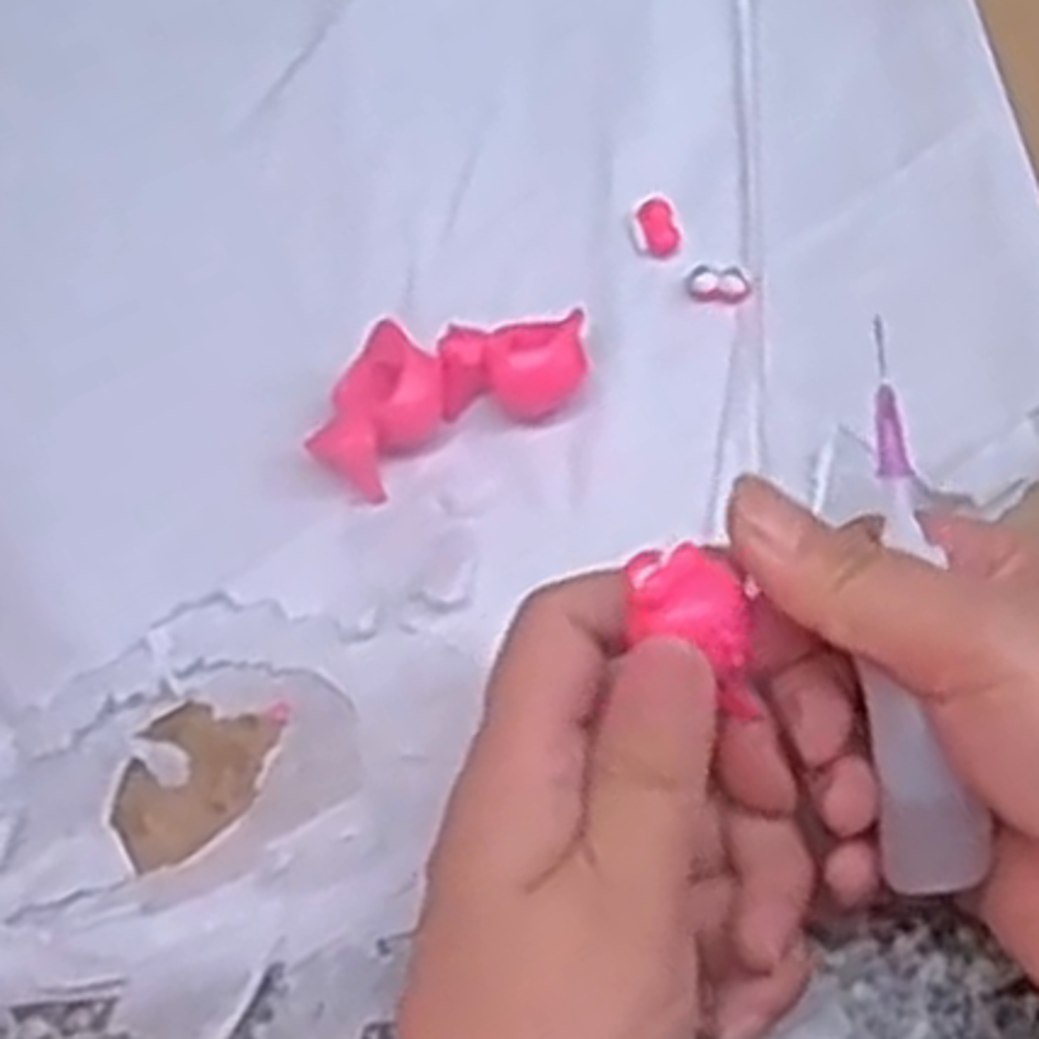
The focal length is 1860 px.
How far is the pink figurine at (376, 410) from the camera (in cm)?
40.9
